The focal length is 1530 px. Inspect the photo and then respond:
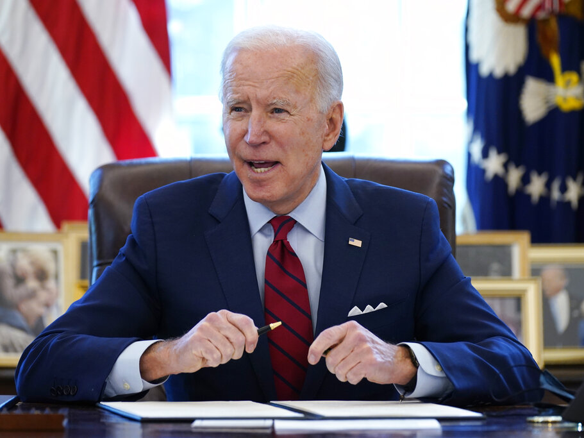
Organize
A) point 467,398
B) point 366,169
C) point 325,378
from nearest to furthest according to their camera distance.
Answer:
point 467,398 < point 325,378 < point 366,169

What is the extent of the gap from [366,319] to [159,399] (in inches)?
27.9

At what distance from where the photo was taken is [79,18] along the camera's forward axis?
21.8ft

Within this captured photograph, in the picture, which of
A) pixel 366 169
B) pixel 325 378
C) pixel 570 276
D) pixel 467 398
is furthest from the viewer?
pixel 570 276

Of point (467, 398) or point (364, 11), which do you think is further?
point (364, 11)

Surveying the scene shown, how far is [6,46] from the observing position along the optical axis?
656 cm

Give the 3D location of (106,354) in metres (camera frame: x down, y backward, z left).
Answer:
(0.27, -3.01, 0.37)

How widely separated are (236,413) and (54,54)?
441 cm

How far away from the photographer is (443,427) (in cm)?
231

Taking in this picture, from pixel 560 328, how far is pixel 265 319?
2813 millimetres

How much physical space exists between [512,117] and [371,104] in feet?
2.19

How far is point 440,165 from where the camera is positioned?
4.32 metres

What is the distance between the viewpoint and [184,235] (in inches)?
148

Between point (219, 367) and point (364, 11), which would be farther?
point (364, 11)

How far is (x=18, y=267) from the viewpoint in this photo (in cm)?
614

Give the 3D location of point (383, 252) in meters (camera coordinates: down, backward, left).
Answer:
(0.08, -3.73, -0.22)

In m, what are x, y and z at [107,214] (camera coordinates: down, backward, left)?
(-0.01, -4.10, 0.49)

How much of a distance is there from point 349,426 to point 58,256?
13.2 ft

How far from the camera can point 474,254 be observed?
6.09 m

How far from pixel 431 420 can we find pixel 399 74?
4.45m

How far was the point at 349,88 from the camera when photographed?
6.72 m

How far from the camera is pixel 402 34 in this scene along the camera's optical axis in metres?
6.71
